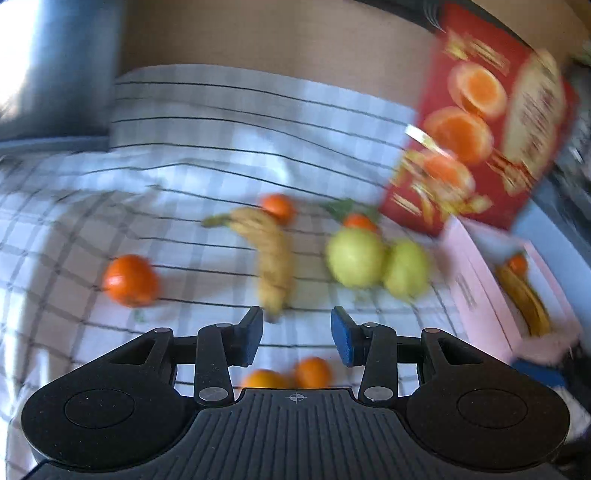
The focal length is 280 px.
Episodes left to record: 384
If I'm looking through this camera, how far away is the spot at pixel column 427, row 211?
15.0 in.

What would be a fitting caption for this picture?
Robot gripper above assorted fruit

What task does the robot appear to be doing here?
Probably putting fruit into a box

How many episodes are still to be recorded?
There are 384 episodes left to record.

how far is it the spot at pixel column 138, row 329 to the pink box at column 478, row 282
13.9 in.

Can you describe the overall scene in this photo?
A black two-fingered gripper reaches over a table covered with a white cloth with dark grid lines. Fruit is scattered on the cloth, including a banana, small orange citrus fruits and two green fruits. A pink box with some fruit in it and a red bag with citrus pictures are off to the right.

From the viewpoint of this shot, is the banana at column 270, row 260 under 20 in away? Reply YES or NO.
YES.

